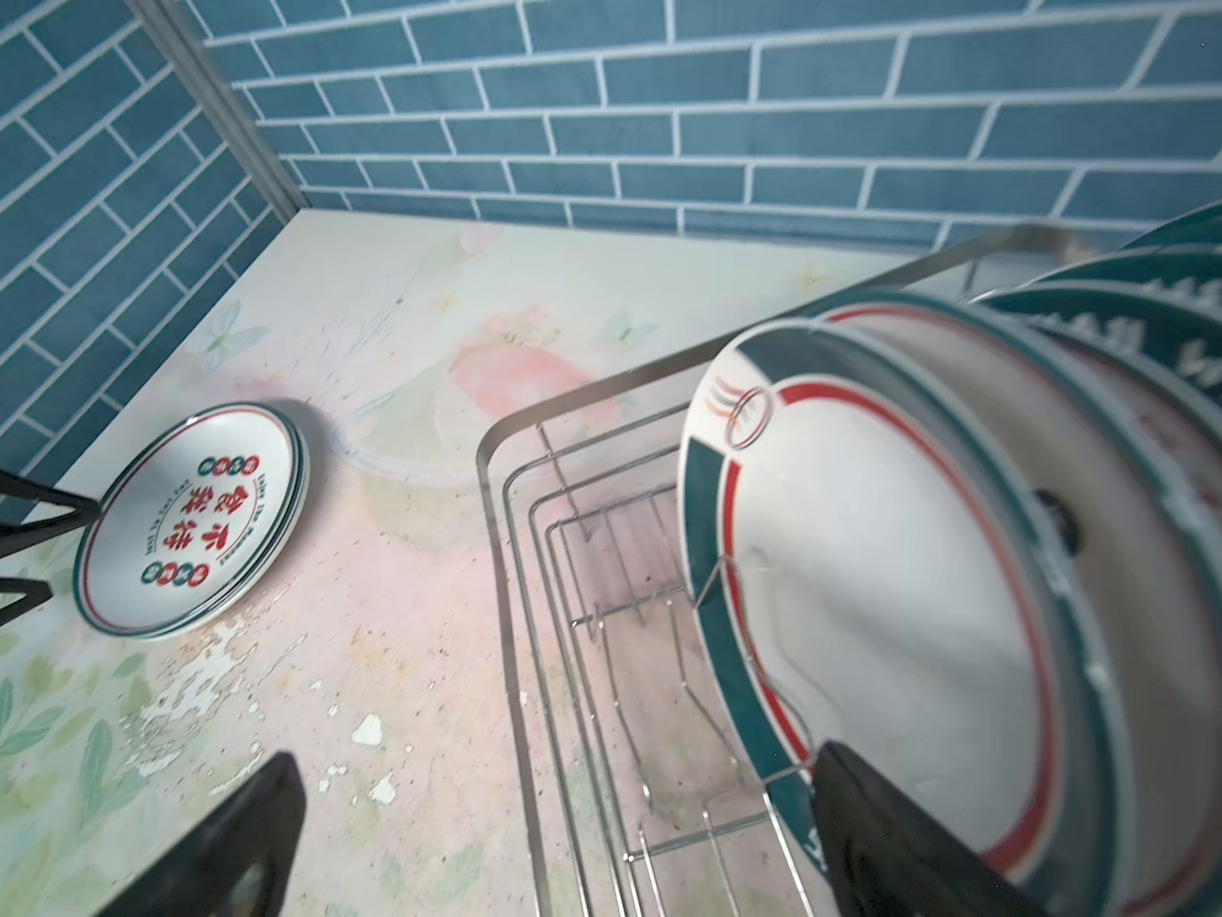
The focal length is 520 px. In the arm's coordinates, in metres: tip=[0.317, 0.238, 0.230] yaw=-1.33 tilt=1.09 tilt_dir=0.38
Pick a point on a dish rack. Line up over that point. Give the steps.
Dish rack: pixel (653, 826)
Going straight down, the gripper lands at: (652, 829)
Error right in the picture ~ 0.001 m
Error up in the picture ~ 0.002 m
Picture right, in the arm's axes = (cos(yaw), sin(yaw)) = (cos(-1.33), sin(-1.33)) = (0.238, -0.971)
Picture up, in the arm's axes = (-sin(yaw), cos(yaw)) = (0.971, 0.238)
Move = error right * picture right + error up * picture up = 0.001 * (0.238, -0.971) + 0.002 * (0.971, 0.238) = (0.002, 0.000) m
Goal = tip + move = (0.317, 0.238) + (0.002, 0.000) = (0.319, 0.238) m
Distance to move = sqrt(0.002**2 + 0.000**2) = 0.002 m
Lined up already (within 0.02 m)? 0.002 < 0.02, so yes
